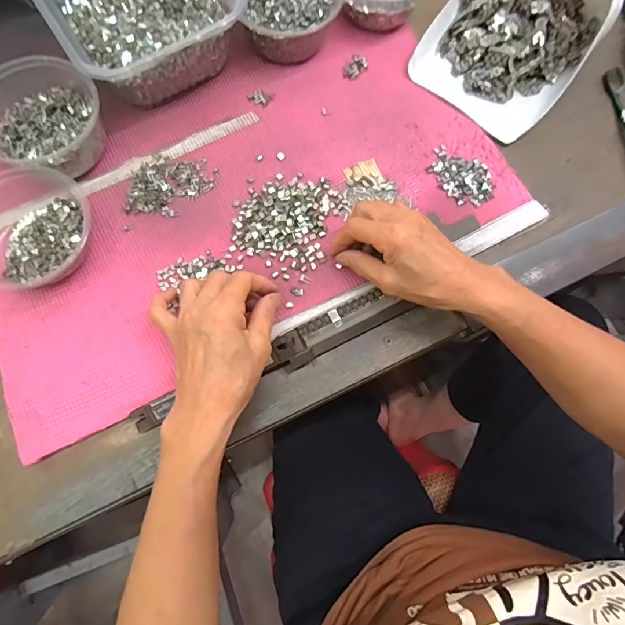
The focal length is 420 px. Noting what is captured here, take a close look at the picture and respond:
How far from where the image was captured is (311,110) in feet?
1.47

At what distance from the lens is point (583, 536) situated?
46.1 cm

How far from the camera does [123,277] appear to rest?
0.39 meters

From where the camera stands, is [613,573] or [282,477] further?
[282,477]

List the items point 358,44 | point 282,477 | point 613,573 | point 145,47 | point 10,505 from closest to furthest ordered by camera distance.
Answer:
point 613,573 → point 10,505 → point 145,47 → point 358,44 → point 282,477

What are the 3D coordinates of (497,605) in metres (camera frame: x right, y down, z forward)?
(0.124, 0.195, 0.286)

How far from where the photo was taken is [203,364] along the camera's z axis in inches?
11.97

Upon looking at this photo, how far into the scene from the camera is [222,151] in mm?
431

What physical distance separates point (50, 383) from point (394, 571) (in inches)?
14.41

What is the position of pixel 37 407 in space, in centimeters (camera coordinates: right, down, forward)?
(-23.6, 8.1, 36.1)

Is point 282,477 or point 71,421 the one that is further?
point 282,477

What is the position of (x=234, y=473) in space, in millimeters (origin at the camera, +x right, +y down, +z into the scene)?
(-186, 383, 1008)

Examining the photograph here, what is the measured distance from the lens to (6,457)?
361 mm

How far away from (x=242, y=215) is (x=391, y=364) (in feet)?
0.66

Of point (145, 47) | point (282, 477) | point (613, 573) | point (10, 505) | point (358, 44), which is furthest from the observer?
point (282, 477)

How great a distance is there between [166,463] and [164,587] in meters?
0.08

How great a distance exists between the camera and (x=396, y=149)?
43.7 cm

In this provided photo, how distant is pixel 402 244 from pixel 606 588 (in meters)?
0.26

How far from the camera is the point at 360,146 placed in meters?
0.44

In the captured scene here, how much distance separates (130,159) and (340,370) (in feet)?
1.00

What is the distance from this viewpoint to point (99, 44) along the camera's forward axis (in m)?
0.41

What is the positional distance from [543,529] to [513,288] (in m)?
0.30

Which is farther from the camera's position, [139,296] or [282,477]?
[282,477]
